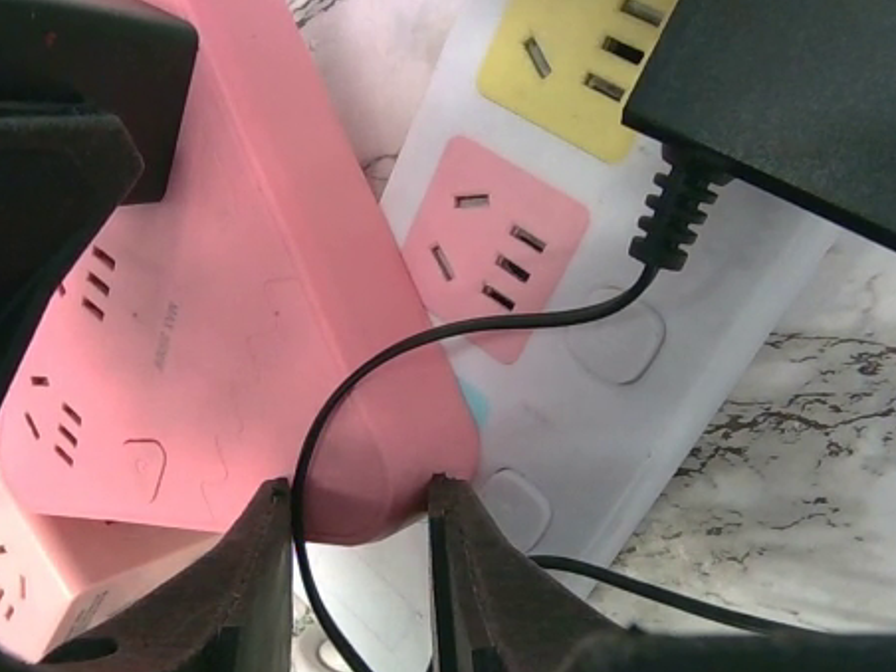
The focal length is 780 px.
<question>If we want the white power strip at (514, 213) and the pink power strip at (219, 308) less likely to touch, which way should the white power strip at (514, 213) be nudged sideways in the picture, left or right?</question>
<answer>Right.</answer>
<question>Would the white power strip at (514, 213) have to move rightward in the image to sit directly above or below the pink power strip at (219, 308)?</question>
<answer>No.</answer>
